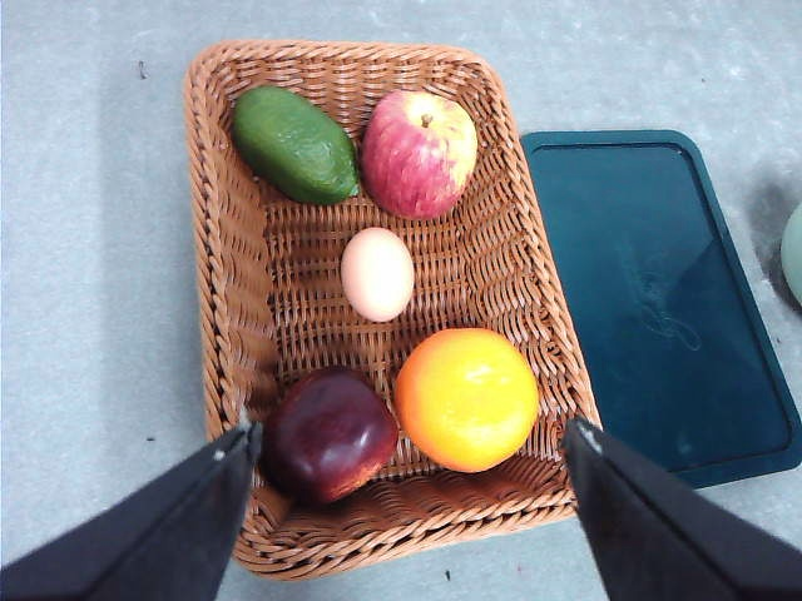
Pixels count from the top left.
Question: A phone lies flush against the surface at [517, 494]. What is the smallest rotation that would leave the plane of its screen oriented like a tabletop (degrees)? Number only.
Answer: 70

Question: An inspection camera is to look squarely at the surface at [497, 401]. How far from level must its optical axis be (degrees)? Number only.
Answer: 85

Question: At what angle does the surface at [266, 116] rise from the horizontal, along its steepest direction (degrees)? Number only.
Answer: 23

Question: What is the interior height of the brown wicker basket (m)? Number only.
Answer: 0.057

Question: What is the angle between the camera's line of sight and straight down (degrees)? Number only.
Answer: 23

